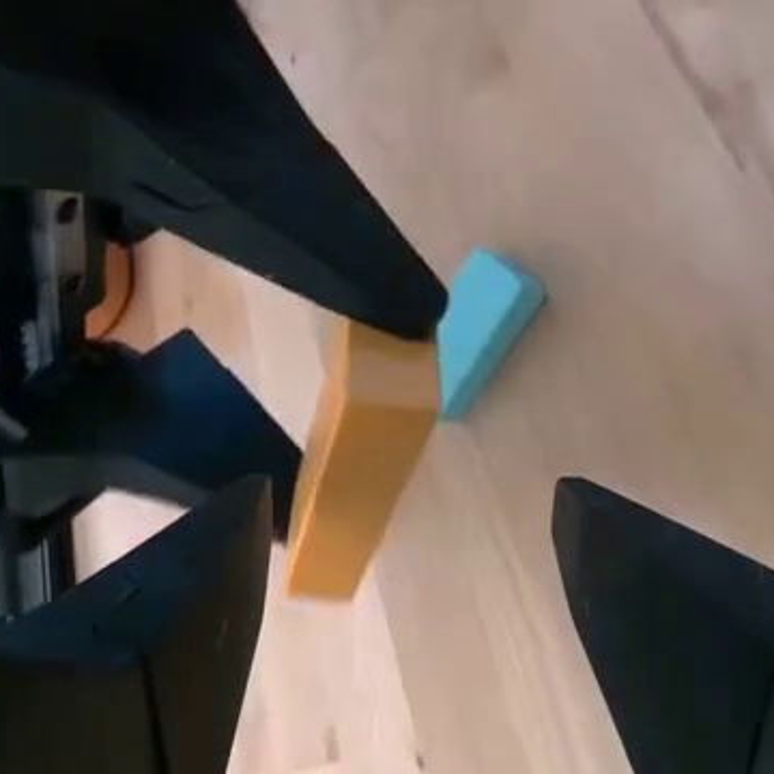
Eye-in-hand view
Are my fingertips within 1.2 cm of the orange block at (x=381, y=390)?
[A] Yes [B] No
B
